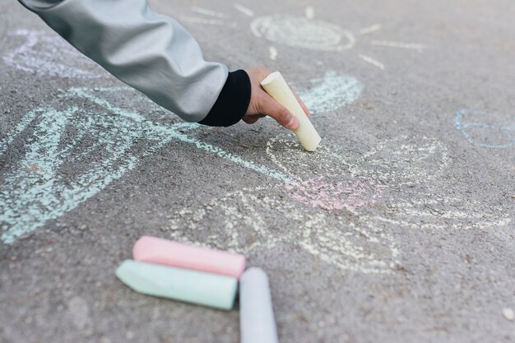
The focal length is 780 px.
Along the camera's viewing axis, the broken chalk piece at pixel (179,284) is 624 millimetres out.
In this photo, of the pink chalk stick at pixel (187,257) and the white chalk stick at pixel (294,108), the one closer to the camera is the pink chalk stick.
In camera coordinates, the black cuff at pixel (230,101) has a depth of 762 millimetres.
